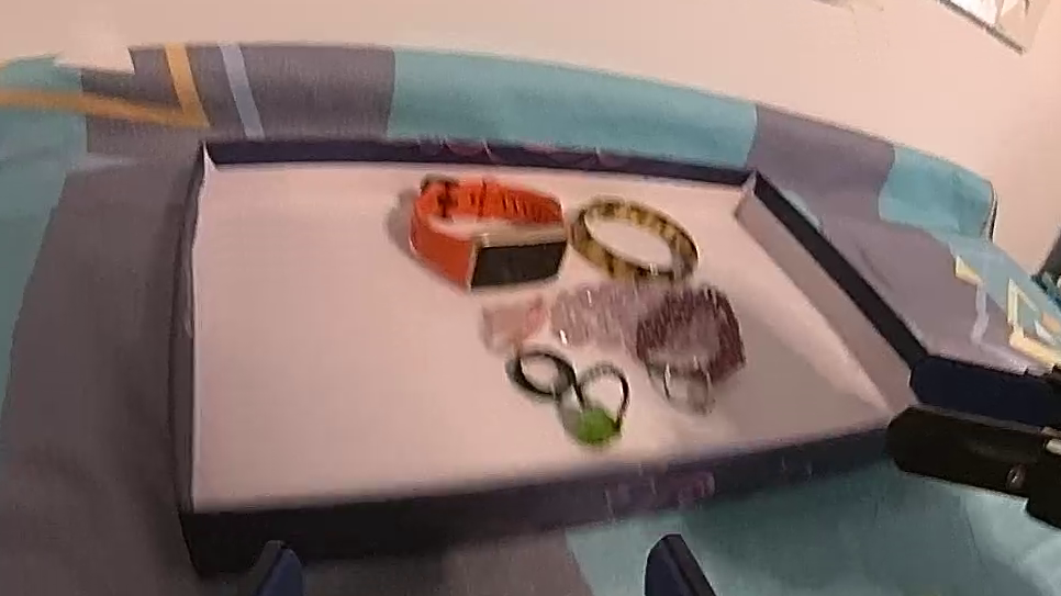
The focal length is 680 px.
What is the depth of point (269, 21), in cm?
31.2
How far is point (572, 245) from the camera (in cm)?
29.9
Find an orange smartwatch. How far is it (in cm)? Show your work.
Pixel: (523, 252)
Edges: (410, 232), (567, 235)
Apparent span = √((567 - 410)² + (235 - 232)²) = 157 px
Physical span ≈ 6.2 cm
Depth = focal length × physical span / apparent span = 680 × 6.2 / 157 = 26.9 cm
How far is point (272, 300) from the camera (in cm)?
23.5
